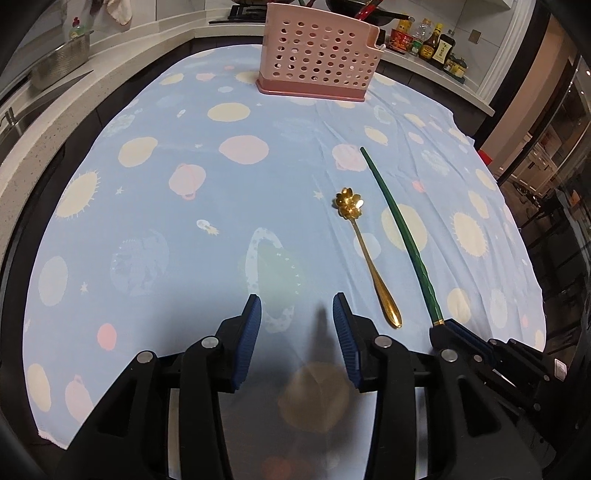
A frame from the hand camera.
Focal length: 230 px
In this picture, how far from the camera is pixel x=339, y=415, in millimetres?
109 millimetres
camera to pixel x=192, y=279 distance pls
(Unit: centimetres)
13.8 centimetres
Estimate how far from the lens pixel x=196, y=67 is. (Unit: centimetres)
31.7 centimetres
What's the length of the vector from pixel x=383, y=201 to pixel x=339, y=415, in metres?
0.184 metres
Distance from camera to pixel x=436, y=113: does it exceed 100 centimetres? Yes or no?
no
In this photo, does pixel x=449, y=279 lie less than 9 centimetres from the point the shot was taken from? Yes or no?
no
